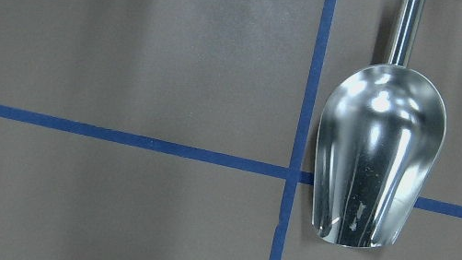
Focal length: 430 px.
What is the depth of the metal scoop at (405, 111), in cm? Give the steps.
Real size ≈ 8.6 cm
Endpoints: (344, 81), (446, 132)
Apparent size = √((446 − 344)² + (132 − 81)²) = 114 px
Depth = focal length × real size ÷ apparent size = 430 × 8.6 ÷ 114 = 32.4 cm
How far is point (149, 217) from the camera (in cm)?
35.5
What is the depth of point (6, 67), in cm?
35.5
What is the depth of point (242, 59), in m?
0.363
